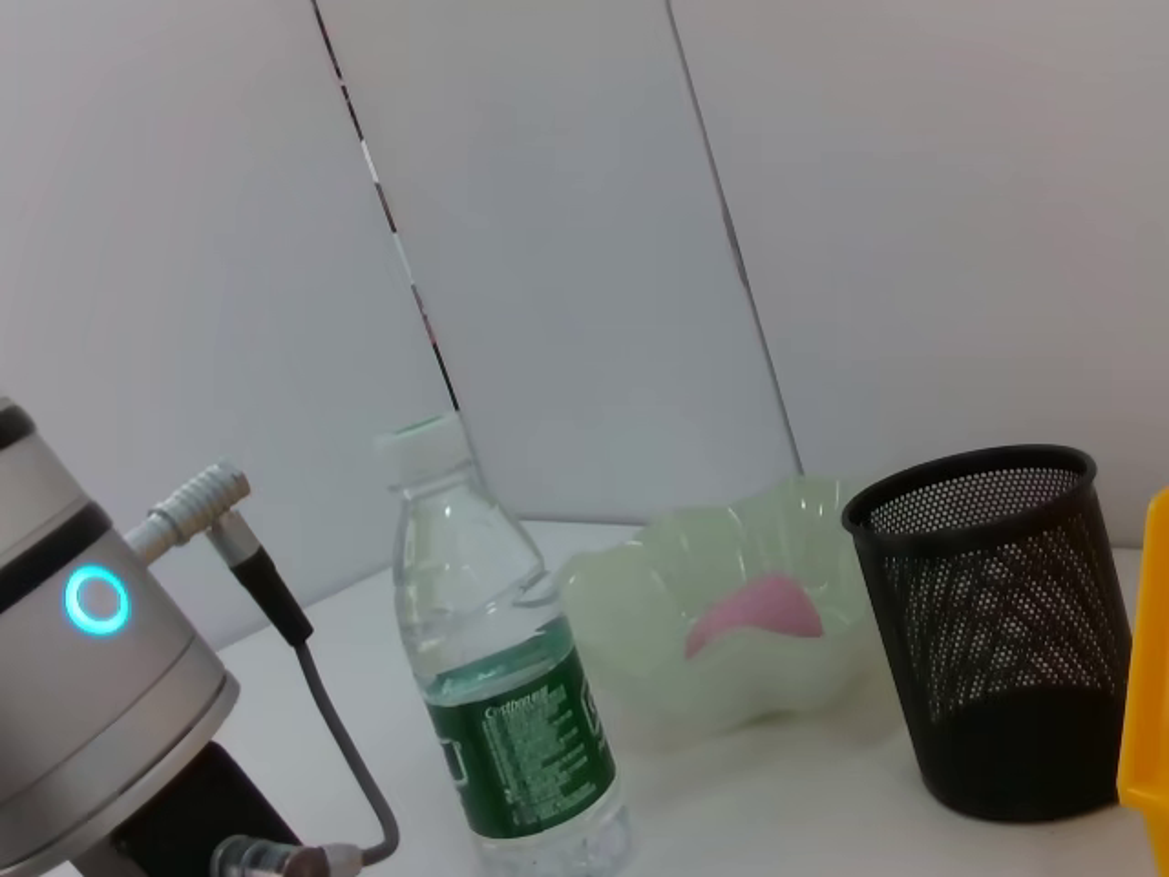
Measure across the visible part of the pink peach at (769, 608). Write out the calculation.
Actual size ≈ 5.1 cm
Endpoints: (700, 620), (812, 602)
Size in pixels = √((812 - 700)² + (620 - 602)²) = 113 px
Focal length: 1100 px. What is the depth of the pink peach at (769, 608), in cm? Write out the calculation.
Depth = focal length · actual size / size in pixels = 1100 · 5.1 / 113 = 49.6 cm
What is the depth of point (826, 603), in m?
0.57
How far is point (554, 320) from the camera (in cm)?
84.0
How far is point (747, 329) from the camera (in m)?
0.69
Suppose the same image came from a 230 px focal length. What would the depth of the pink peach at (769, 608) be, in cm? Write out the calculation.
Depth = focal length · actual size / size in pixels = 230 · 5.1 / 113 = 10.4 cm
